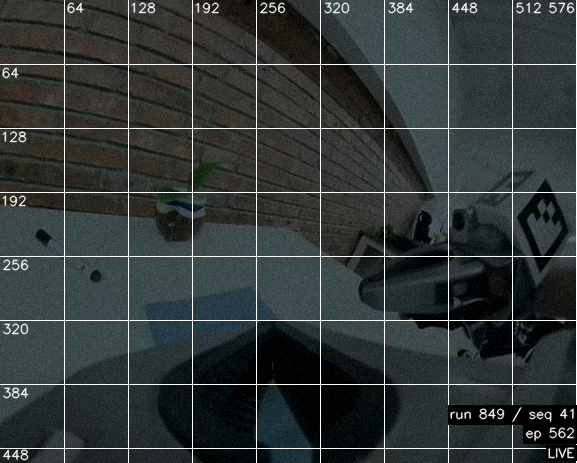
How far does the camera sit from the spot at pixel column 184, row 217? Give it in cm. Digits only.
32.5
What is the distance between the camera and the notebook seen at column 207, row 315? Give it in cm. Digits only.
21.6
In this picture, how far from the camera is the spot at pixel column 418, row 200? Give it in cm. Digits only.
235.8
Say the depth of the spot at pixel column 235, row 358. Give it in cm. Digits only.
7.4
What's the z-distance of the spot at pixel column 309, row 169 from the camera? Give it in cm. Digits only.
80.3
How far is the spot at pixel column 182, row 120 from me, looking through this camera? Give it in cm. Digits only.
42.3
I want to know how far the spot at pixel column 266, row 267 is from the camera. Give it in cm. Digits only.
39.9
